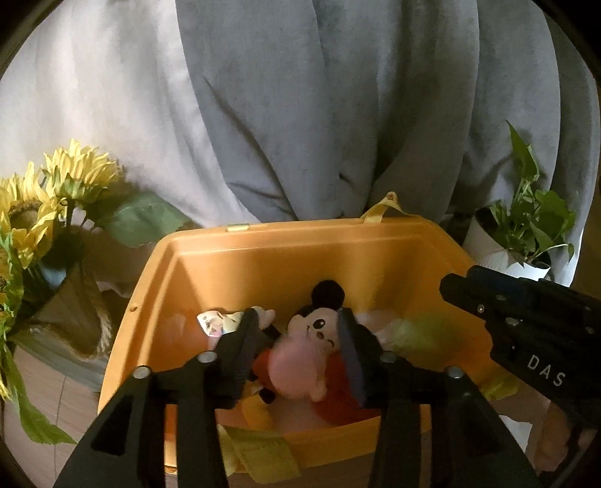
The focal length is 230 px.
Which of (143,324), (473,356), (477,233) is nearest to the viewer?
(143,324)

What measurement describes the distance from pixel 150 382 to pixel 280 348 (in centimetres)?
15.1

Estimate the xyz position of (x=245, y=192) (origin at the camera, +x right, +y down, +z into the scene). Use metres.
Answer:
(-0.074, -0.089, 0.314)

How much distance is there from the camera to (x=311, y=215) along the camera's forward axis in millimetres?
275

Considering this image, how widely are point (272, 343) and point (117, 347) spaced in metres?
0.146

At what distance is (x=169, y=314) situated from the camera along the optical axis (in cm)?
16.2

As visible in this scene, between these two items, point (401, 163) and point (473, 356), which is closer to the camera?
point (473, 356)

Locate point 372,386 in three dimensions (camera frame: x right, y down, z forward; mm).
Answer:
(24, 42, 63)

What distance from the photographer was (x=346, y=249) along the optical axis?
0.225 metres

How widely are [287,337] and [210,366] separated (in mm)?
153

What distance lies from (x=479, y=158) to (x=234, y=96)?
351mm

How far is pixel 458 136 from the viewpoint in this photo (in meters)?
0.185

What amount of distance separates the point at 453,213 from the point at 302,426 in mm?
417

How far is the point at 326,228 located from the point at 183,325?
0.526 feet

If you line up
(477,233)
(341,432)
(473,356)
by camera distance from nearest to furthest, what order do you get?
(341,432) < (473,356) < (477,233)

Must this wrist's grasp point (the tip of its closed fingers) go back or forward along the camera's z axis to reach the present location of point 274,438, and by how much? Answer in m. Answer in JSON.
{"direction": "back", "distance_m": 0.065}

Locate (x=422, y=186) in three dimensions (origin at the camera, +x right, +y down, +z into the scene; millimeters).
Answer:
(148, -81, 237)

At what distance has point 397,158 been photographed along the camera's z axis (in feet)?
0.754

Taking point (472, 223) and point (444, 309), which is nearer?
point (444, 309)

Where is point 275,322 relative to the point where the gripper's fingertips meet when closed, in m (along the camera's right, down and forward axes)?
(-0.026, 0.043, 0.128)

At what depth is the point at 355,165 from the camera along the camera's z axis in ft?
0.841

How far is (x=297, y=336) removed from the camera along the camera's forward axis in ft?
0.679

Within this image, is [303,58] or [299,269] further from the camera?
[299,269]

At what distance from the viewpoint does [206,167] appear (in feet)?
0.844

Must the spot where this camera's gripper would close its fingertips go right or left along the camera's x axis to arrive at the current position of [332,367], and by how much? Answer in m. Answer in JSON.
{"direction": "right", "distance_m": 0.032}

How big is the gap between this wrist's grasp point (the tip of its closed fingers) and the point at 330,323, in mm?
96

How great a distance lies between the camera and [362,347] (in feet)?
0.261
